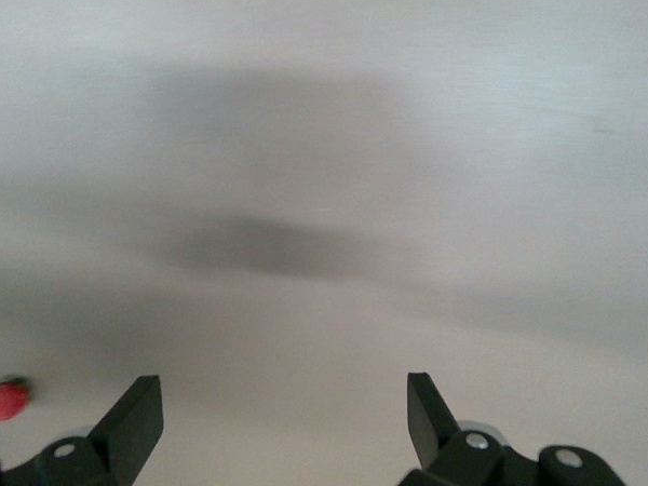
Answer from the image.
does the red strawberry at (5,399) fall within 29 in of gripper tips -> yep
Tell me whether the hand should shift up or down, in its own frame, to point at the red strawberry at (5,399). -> down
